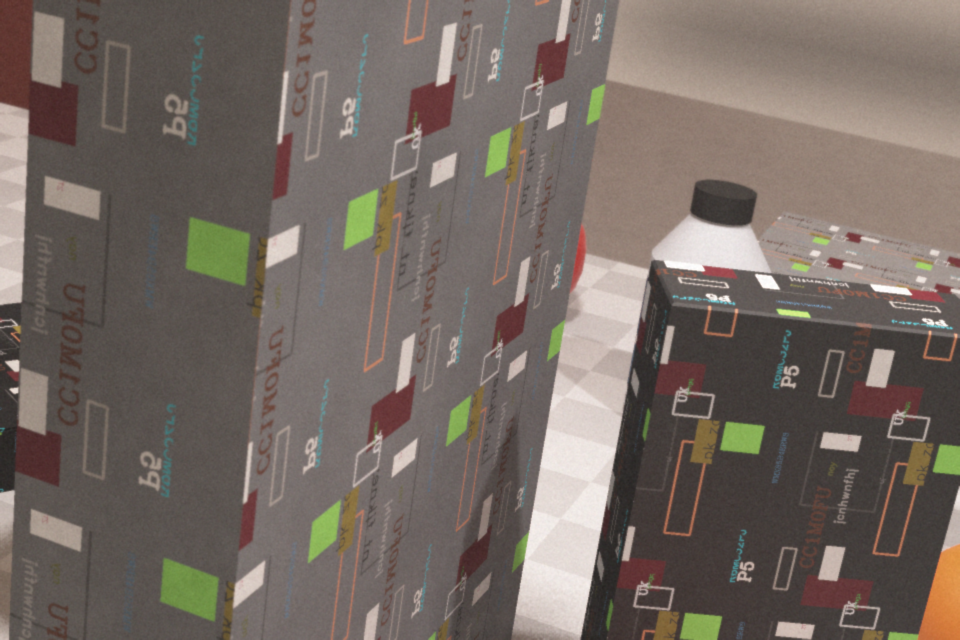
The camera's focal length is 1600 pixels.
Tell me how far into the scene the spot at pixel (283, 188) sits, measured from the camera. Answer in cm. 32.7
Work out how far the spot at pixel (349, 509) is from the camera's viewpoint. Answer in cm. 40.6
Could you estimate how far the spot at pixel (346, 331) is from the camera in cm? 37.5
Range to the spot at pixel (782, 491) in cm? 46.1
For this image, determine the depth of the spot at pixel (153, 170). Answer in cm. 33.3
